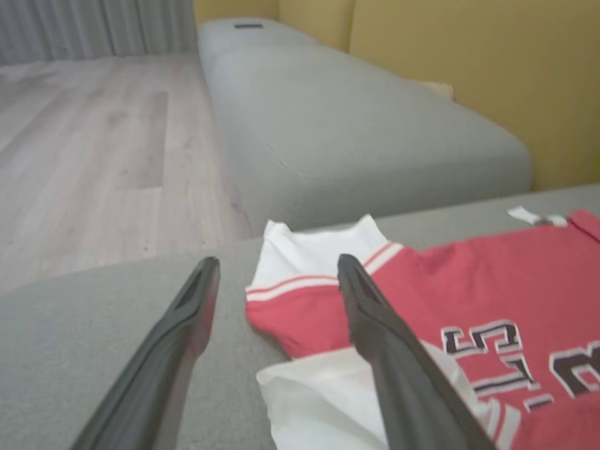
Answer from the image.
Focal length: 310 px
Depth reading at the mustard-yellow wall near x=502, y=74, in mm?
751 millimeters
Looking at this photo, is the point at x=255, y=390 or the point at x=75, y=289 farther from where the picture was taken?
The point at x=75, y=289
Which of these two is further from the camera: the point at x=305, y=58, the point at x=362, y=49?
The point at x=362, y=49
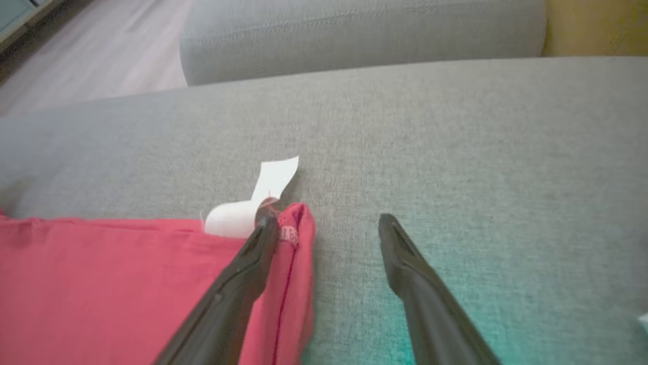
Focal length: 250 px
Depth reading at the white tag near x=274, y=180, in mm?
139 millimeters
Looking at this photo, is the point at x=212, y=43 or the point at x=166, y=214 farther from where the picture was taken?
The point at x=212, y=43
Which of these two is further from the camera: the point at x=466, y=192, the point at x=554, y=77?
The point at x=554, y=77
